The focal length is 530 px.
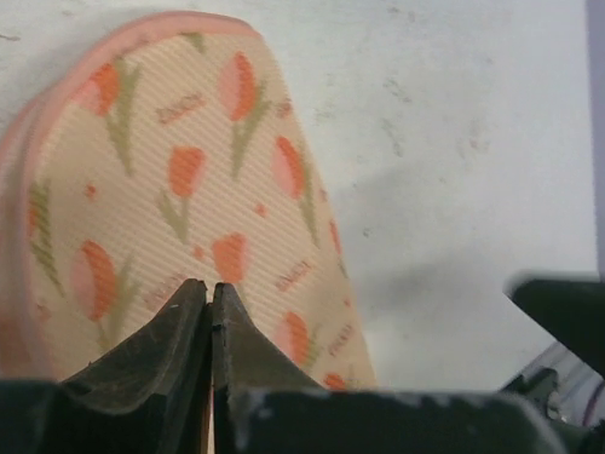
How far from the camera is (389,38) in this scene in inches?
14.08

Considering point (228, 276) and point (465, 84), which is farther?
point (465, 84)

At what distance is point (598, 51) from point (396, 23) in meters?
0.384

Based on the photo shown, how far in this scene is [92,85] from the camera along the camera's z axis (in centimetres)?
17.8

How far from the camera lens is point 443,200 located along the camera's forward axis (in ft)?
1.346

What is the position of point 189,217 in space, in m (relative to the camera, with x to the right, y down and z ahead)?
(-0.047, -0.004, 0.214)

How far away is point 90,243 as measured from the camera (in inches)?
7.10

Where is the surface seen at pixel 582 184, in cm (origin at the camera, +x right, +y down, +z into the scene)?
(29.9, -4.5, 61.1)

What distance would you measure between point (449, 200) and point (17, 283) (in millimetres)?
328

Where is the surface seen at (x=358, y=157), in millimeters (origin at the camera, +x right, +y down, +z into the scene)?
(34, -43, 339)

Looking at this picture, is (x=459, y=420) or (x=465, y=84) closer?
(x=459, y=420)

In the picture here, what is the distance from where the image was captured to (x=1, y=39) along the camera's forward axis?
0.185m

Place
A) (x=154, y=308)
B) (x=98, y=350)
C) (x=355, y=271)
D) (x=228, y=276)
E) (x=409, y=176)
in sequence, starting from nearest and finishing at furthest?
(x=98, y=350)
(x=154, y=308)
(x=228, y=276)
(x=355, y=271)
(x=409, y=176)

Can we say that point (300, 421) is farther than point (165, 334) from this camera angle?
No

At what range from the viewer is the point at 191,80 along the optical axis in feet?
0.687

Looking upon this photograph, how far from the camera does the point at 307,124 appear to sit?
0.305 meters

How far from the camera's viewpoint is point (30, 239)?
0.534 ft

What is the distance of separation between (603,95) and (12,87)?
2.109 ft

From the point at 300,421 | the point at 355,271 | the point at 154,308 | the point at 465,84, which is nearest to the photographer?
the point at 300,421

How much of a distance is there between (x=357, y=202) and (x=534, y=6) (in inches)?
12.22

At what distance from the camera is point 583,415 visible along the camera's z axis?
2.073 ft

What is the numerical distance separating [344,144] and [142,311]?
0.178 m

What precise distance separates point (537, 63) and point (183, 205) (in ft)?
1.416
